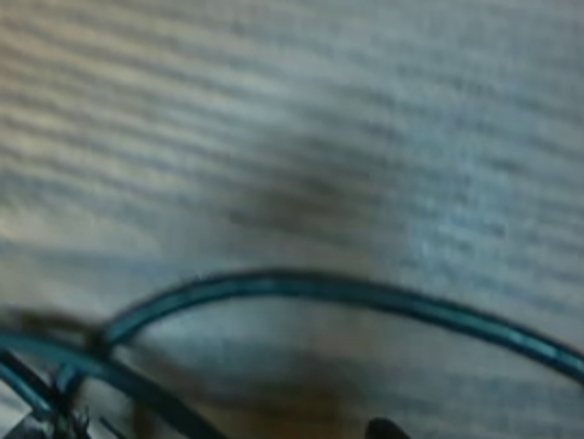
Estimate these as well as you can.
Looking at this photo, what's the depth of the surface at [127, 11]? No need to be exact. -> 0.13 m
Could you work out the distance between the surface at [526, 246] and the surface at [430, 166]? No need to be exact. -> 0.02 m
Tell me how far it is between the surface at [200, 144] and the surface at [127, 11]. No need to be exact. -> 0.03 m
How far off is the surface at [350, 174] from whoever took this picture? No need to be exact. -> 0.13 m
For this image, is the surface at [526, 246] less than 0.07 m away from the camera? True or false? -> False
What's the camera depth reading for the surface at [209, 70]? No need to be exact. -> 0.13 m
